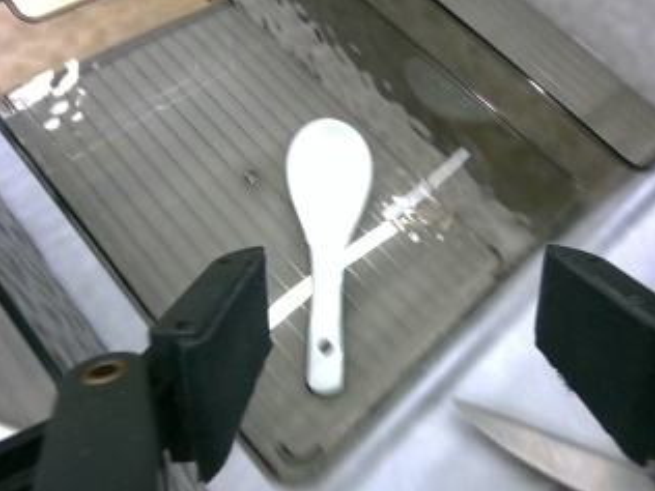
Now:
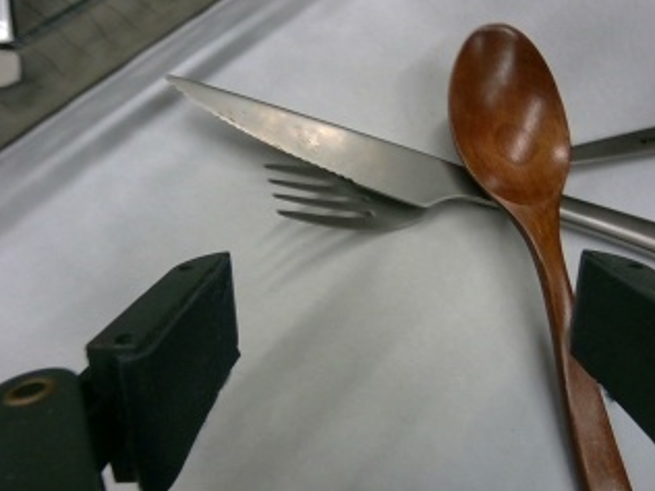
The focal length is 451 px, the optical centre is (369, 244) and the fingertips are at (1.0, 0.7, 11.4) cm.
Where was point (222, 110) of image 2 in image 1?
[492, 430]
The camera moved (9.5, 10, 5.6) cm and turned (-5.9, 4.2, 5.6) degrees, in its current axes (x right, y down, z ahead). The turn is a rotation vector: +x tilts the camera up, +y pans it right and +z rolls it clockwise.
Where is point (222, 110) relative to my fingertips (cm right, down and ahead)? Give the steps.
In image 1: (492, 430)
Lens distortion: small
Without the rotation = (492, 430) rotated by (5.9, -4.2, -5.6) degrees = (468, 365)
Disparity in y = 365 - 110 = 255 px
Pixels from centre = 365 - 244 = 121 px
Depth = (focal length · move down - pixels from centre · move ahead) / disparity = (451 · 10 - 121 · 5.6) / 255 = (4510 - 677.6) / 255 = 3832.4 / 255 = 15.0 cm
Right of the camera = (x - centre x) · depth / focal length = (222 - 369) · 15.0 / 451 = -4.9 cm
Down from the camera = (y - centre y) · depth / focal length = (110 - 244) · 15.0 / 451 = -4.5 cm
Offset = (right, down, depth) - fingertips = (-4.9, -4.5, 15.0) - (1.0, 0.7, 11.4) = (-5.9, -5.2, 3.6) cm
Would closing now pinch that exact spot? no
